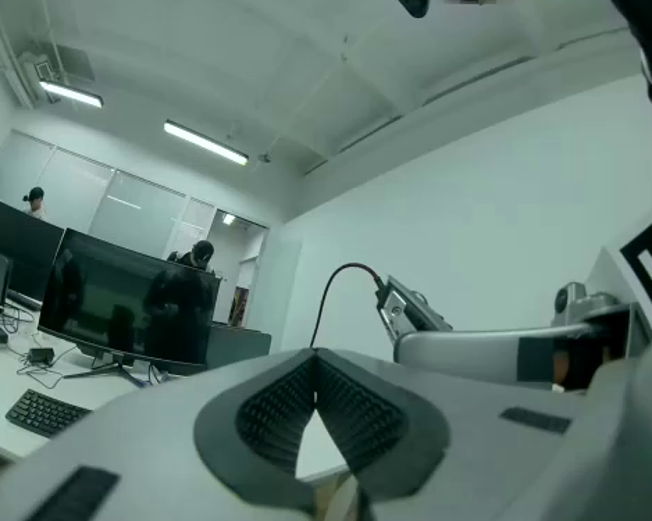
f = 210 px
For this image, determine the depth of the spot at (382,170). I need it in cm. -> 228
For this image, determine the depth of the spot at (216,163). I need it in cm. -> 292
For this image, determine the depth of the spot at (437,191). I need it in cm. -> 143
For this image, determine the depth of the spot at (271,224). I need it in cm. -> 347
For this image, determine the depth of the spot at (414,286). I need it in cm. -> 141
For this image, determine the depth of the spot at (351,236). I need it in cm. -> 207
